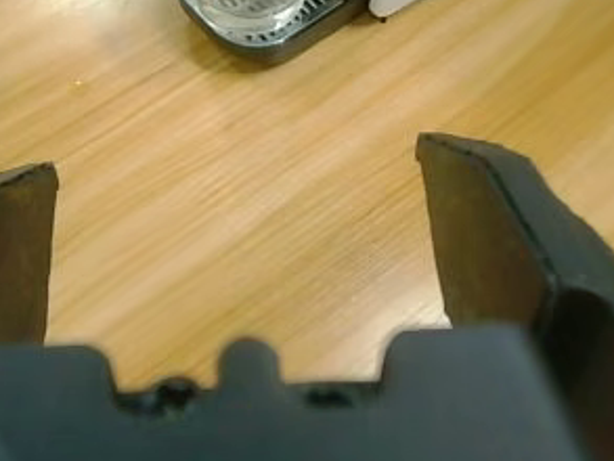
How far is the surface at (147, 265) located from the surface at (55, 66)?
13.6 centimeters.

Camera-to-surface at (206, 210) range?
32.5 centimeters.

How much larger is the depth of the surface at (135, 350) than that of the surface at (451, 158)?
17.9 centimeters.

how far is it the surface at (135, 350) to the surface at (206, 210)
8.1 centimeters.

